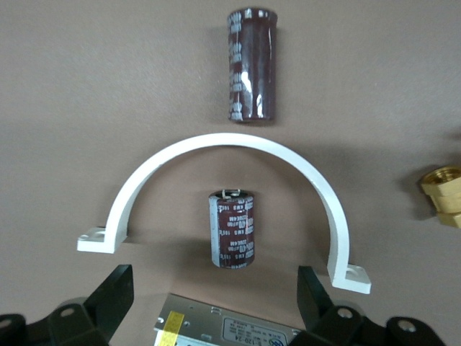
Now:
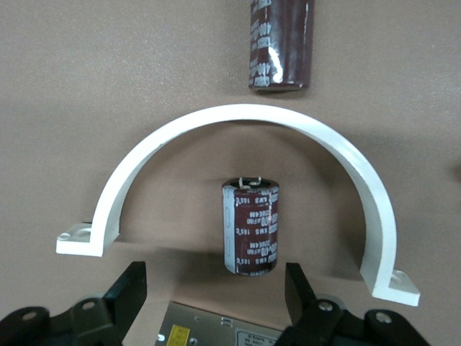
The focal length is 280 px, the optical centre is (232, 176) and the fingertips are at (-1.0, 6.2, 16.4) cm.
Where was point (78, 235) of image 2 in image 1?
[94, 236]
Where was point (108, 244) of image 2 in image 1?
[118, 244]
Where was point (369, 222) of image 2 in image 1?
[330, 226]
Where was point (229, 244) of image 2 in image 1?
[214, 243]
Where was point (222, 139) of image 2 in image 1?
[210, 158]
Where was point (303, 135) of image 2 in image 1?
[274, 156]
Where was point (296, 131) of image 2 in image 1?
[268, 153]
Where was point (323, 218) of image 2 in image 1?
[293, 221]
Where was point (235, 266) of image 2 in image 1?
[219, 260]
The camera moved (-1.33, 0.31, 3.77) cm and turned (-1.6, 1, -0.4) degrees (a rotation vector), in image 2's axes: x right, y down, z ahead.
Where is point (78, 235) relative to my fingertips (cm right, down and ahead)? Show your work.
In image 1: (94, 236)
Lens distortion: small, but the parallax is too slight for a reliable depth
Depth ≈ 15.2 cm
Right of the camera = (x - centre x) * depth / focal length = (78 - 232) * 15.2 / 280 = -8.4 cm
Down from the camera = (y - centre y) * depth / focal length = (235 - 176) * 15.2 / 280 = 3.2 cm
From the fingertips = (right, down, depth) - fingertips = (-8.4, 3.2, 15.2) - (-1.0, 6.2, 16.4) = (-7.4, -3.0, -1.2) cm
Would the fingertips close on that exact spot? no
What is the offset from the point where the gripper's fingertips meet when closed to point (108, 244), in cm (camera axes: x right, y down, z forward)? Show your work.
In image 1: (118, 244)
Lens distortion: small
With the camera's turn undone = (118, 244) rotated by (1.6, -1, 0.4) degrees = (113, 235)
Shift in y = 235 - 244 = -9 px, too small to triangulate
Depth ≈ 15.4 cm
Right of the camera = (x - centre x) * depth / focal length = (108 - 232) * 15.4 / 280 = -6.8 cm
Down from the camera = (y - centre y) * depth / focal length = (244 - 176) * 15.4 / 280 = 3.7 cm
From the fingertips = (right, down, depth) - fingertips = (-6.8, 3.7, 15.4) - (-1.0, 6.2, 16.4) = (-5.8, -2.5, -1.0) cm
Would the fingertips close on that exact spot? no
